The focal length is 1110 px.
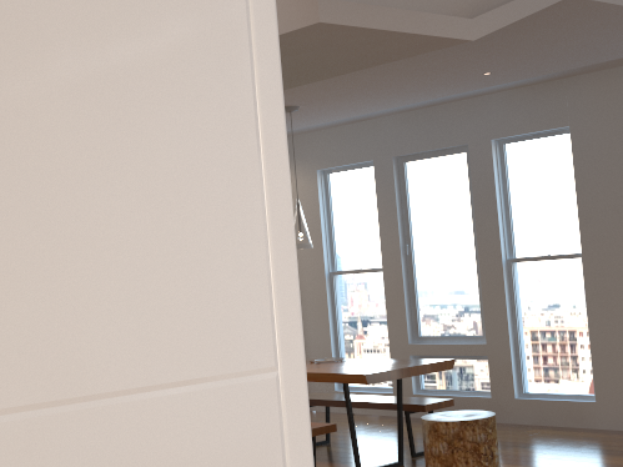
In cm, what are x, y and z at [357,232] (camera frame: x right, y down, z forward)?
(43, -1, 1052)

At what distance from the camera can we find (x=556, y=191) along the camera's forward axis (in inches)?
353

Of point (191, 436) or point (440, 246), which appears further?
point (440, 246)

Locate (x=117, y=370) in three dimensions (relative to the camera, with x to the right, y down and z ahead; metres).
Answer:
(-0.14, 0.10, 0.77)

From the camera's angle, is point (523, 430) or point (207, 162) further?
point (523, 430)

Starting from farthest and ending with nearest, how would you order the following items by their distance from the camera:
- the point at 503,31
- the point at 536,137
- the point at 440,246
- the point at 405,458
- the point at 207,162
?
the point at 440,246 > the point at 536,137 > the point at 405,458 > the point at 503,31 > the point at 207,162

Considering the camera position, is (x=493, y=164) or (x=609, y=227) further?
(x=493, y=164)

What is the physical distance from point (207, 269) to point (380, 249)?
9.52 meters

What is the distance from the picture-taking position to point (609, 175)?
848 cm

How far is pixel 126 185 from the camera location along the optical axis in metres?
0.79

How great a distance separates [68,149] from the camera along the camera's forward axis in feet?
2.48

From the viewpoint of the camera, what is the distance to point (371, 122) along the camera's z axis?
10.2 meters

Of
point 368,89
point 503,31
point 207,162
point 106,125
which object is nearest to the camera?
point 106,125

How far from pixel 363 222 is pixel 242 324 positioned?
9620mm

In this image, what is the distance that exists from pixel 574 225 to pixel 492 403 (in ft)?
5.43

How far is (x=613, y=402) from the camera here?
8544mm

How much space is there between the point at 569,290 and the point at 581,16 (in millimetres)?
3722

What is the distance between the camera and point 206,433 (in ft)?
2.69

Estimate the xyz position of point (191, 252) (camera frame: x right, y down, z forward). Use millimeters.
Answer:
(-90, 14, 825)

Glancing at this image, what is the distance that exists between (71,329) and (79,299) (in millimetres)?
21

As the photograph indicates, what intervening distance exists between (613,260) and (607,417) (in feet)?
3.92

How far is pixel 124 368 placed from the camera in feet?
2.54

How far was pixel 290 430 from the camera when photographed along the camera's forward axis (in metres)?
0.88
